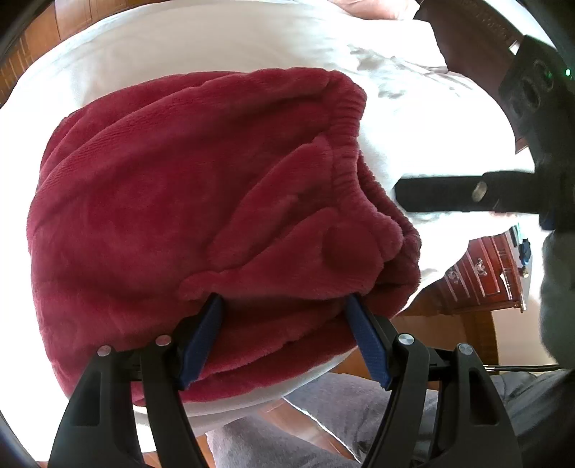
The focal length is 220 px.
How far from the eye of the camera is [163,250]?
10.7 centimetres

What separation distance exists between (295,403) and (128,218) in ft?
1.784

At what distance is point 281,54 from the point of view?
0.288 m

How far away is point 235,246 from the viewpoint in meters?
0.112

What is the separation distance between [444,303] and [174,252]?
1267mm

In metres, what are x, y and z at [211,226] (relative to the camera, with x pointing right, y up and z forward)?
(-0.042, 0.007, 0.117)

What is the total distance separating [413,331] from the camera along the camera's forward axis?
1.021 m

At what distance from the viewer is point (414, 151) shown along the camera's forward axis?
1.035 ft

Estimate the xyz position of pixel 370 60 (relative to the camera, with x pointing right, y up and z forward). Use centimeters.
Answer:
(17.6, 38.2, 33.4)

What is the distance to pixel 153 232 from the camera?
106 mm

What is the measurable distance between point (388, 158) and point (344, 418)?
44.3 cm

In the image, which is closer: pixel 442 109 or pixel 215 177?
pixel 215 177

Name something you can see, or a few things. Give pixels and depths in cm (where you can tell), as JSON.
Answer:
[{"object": "person", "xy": [323, 424]}, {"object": "pants", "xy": [187, 187], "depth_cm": 11.1}, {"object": "white bed sheet", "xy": [179, 47]}]

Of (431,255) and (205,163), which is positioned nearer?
(205,163)

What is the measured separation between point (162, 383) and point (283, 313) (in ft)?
0.234

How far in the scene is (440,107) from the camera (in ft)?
0.996

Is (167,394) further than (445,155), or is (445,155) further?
(445,155)

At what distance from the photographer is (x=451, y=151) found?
32.3 centimetres
